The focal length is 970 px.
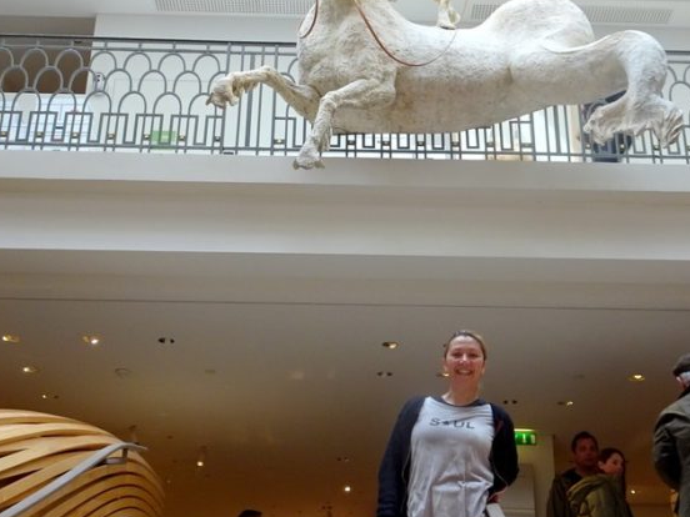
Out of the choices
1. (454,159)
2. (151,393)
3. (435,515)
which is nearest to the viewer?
(435,515)

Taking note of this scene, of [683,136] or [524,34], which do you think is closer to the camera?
[524,34]

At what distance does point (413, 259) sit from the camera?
7911 mm

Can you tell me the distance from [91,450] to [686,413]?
9.99 ft

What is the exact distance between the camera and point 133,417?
1279cm

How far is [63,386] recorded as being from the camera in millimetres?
11790

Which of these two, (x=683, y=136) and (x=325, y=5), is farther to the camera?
(x=683, y=136)

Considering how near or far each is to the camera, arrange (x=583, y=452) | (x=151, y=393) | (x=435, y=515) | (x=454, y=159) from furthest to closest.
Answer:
(x=151, y=393), (x=454, y=159), (x=583, y=452), (x=435, y=515)

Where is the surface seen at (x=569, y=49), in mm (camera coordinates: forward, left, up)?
(7539, -1766, 1645)

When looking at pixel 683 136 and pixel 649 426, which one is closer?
pixel 683 136

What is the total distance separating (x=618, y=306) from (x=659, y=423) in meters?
3.90

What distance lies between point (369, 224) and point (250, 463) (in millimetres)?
7962

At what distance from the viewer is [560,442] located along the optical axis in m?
13.8

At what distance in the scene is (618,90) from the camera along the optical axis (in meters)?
7.55

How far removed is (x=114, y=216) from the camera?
26.3 feet

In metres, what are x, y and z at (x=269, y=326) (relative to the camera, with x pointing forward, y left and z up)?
(9.62, 0.74, -0.68)

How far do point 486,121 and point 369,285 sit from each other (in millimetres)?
1843

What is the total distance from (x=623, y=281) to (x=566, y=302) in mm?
600

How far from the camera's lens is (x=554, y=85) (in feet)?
24.6

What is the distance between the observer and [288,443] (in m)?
13.8

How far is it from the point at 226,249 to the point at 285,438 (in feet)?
20.6

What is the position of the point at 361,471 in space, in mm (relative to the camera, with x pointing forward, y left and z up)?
(15304, -276, -3399)

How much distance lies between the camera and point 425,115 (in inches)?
305
